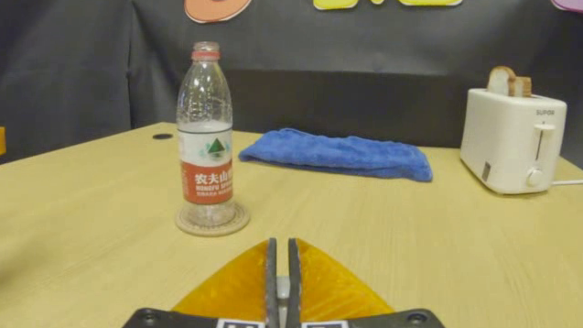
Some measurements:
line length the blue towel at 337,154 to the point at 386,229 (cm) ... 24.0
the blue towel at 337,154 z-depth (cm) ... 54.0
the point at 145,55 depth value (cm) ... 87.9
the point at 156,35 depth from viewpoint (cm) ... 83.2
